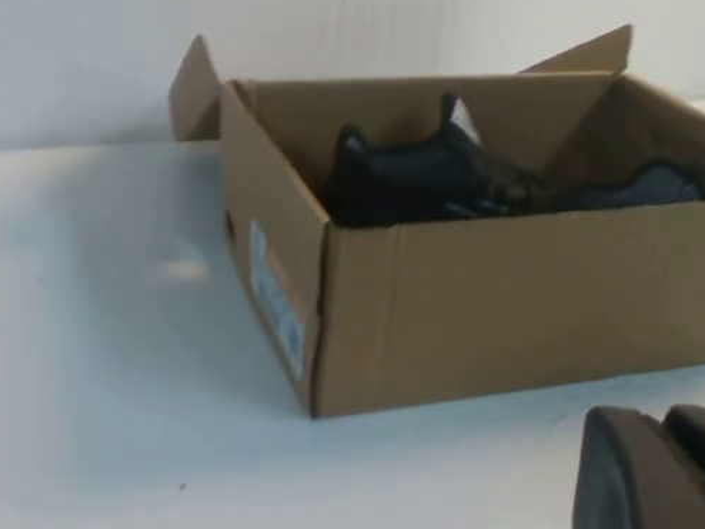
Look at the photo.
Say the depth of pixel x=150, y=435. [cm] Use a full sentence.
From the lens, pixel x=150, y=435 is about 46.8 cm away.

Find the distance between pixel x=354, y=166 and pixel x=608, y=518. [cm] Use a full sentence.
Between pixel x=354, y=166 and pixel x=608, y=518, the distance is 50.2 cm.

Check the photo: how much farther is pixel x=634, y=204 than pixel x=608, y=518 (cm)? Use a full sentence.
How much farther pixel x=634, y=204 is than pixel x=608, y=518 from the camera: 47.6 cm.

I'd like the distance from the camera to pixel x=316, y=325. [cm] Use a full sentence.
From where the picture was taken, pixel x=316, y=325 is about 44.9 cm away.

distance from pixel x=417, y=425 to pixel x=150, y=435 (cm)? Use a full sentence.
Measured point to point, pixel x=417, y=425 and pixel x=150, y=435 are 15.2 cm apart.

